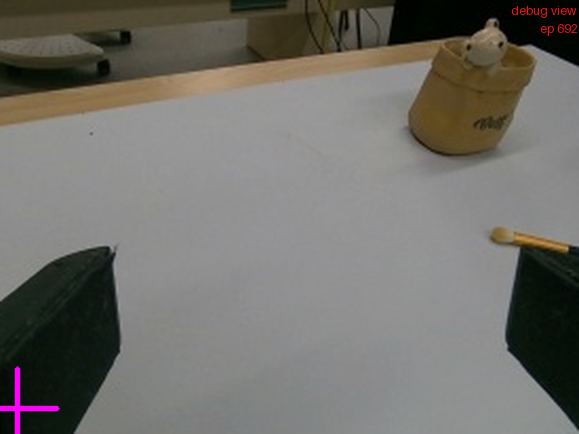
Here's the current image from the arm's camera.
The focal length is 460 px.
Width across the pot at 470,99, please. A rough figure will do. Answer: 7 centimeters.
